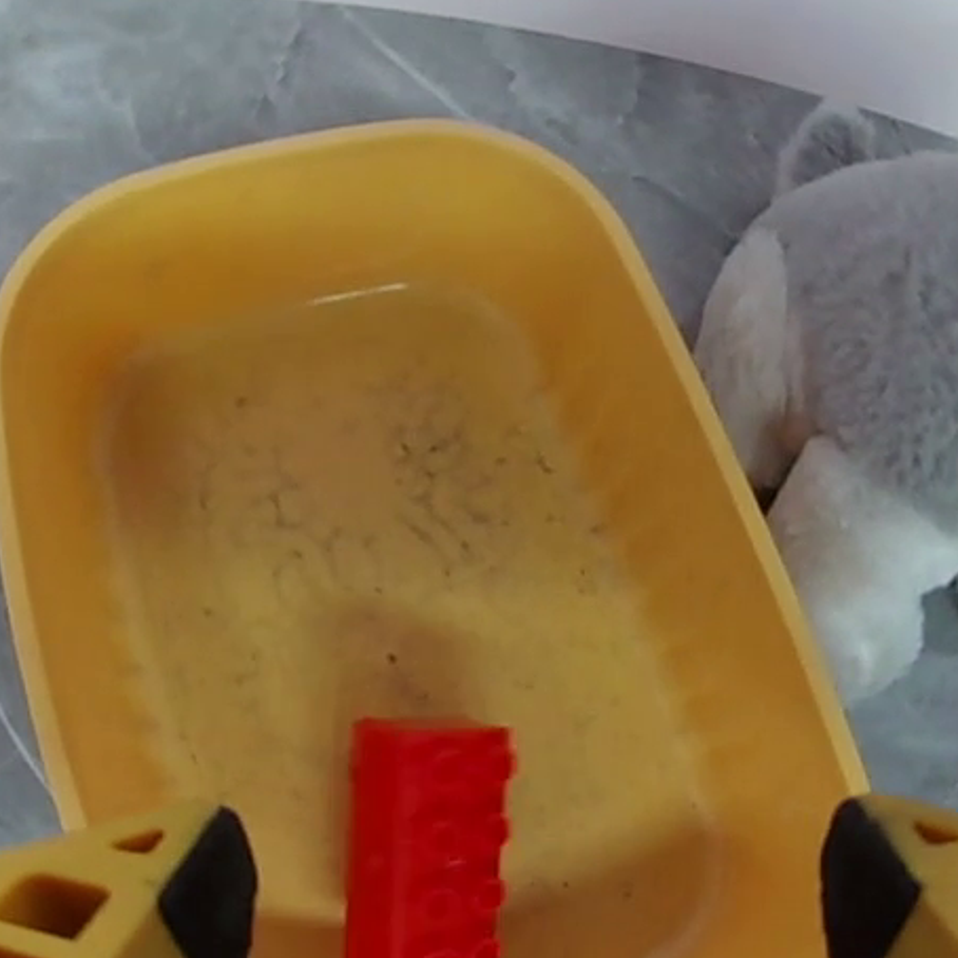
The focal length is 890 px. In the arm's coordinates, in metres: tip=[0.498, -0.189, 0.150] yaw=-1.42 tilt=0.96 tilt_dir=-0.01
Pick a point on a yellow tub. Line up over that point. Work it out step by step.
Yellow tub: pixel (41, 296)
Where the gripper would land: (446, 829)
Gap right in the picture ≈ -0.108 m
Gap up in the picture ≈ 0.112 m
Picture right, in the arm's axes = (cos(yaw), sin(yaw)) = (cos(-1.42), sin(-1.42)) = (0.150, -0.989)
Picture up, in the arm's axes = (-sin(yaw), cos(yaw)) = (0.989, 0.150)
Move = gap right * picture right + gap up * picture up = -0.108 * (0.150, -0.989) + 0.112 * (0.989, 0.150) = (0.095, 0.124) m
Target = tip + move = (0.498, -0.189) + (0.095, 0.124) = (0.593, -0.065) m
Distance to move = sqrt(0.095^2 + 0.124^2) = 0.156 m
Lined up to begin with (within 0.02 m)? 0.156 >= 0.02, so no
